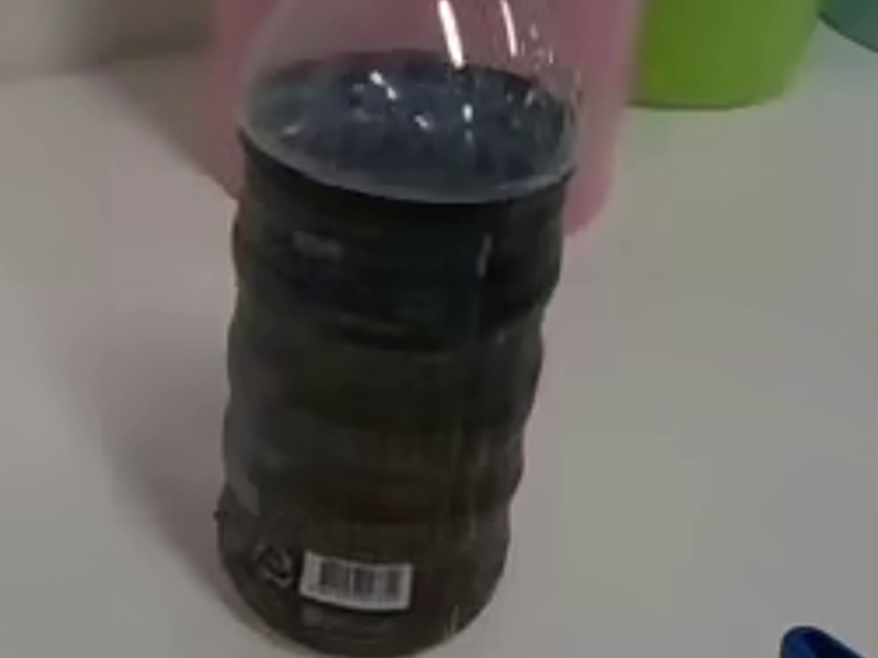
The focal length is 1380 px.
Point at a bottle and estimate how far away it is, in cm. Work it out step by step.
Pixel: (411, 141)
Opposite edges: (240, 207), (561, 226)
Size in the image = √((561 - 240)² + (226 - 207)²) = 322 px
True size ≈ 6.5 cm
Depth = focal length × true size / size in the image = 1380 × 6.5 / 322 = 27.9 cm
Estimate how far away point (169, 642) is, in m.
0.32
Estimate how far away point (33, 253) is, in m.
0.47
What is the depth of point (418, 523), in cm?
30.2
